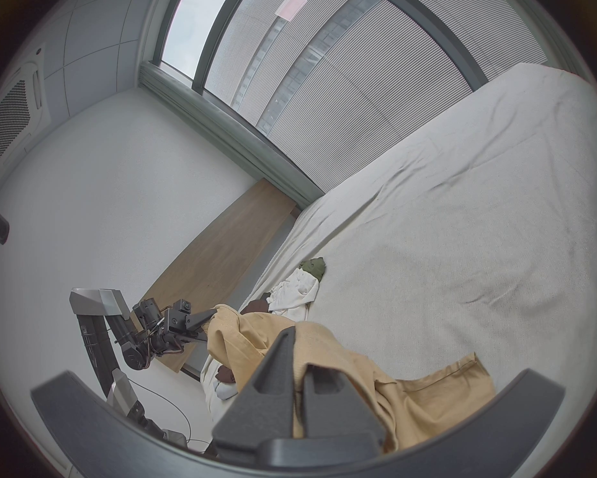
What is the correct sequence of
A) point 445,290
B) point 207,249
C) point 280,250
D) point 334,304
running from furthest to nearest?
point 280,250, point 207,249, point 334,304, point 445,290

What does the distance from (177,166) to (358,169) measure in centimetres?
140.0

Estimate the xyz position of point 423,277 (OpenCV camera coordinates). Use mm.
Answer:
(210, 63, 236)

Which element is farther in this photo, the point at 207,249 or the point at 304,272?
the point at 207,249

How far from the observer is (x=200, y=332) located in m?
0.274

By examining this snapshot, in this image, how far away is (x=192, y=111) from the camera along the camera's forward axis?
42.38 inches

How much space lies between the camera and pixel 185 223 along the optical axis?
0.988 m

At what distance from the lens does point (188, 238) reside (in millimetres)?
966

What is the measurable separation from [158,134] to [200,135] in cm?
39.5

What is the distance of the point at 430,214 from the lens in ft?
0.997

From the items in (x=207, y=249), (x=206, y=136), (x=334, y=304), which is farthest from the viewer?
(x=206, y=136)

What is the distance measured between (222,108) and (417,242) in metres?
1.696

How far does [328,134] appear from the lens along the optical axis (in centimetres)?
107.9

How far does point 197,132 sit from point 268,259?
136.8 cm

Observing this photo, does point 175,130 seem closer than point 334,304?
No

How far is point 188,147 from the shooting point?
117.0 cm

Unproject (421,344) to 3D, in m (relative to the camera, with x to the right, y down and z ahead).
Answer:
(0.166, 0.141, 0.170)

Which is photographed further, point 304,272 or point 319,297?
point 304,272

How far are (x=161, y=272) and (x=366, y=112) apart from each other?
5.246 ft

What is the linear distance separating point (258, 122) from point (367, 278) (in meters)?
1.472

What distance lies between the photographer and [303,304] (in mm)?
435

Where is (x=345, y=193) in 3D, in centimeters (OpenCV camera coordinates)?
(25.9, -25.2, 88.9)

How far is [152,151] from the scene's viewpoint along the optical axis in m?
0.971
